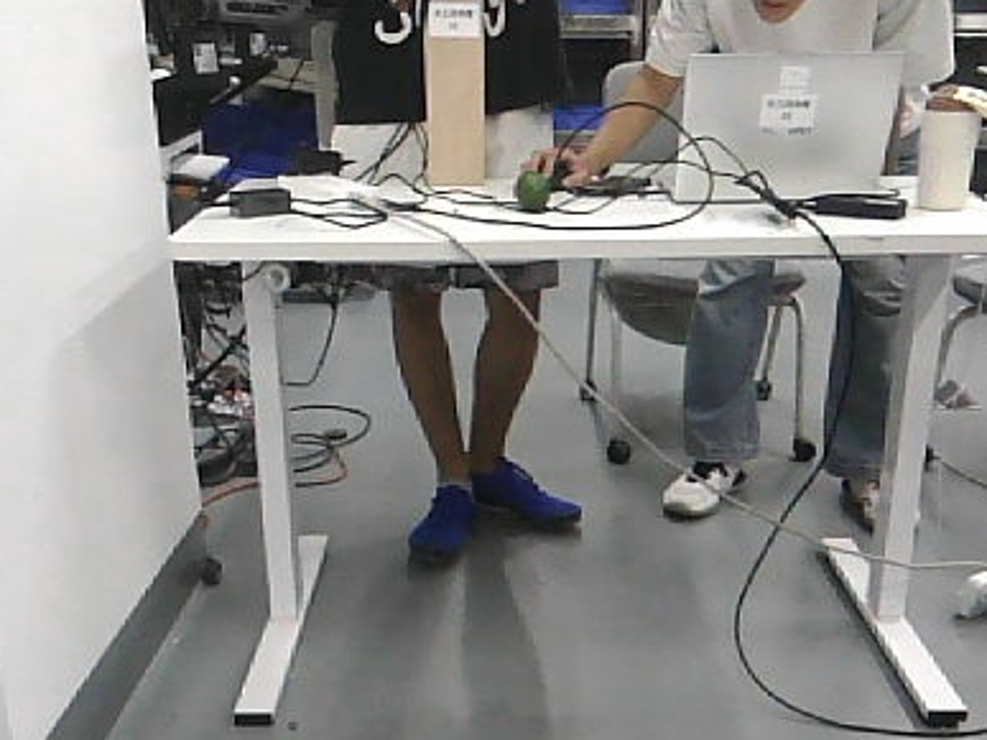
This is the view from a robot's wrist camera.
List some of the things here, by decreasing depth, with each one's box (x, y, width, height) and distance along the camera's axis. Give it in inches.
white sneaker: [663, 464, 82, 57], 107.4 in
blue shoe: [472, 459, 109, 69], 104.9 in
blue shoe: [408, 485, 69, 81], 100.0 in
silver laptop: [673, 51, 230, 151], 74.3 in
black power adapter: [227, 184, 64, 33], 73.5 in
beige cup: [916, 105, 63, 104], 71.2 in

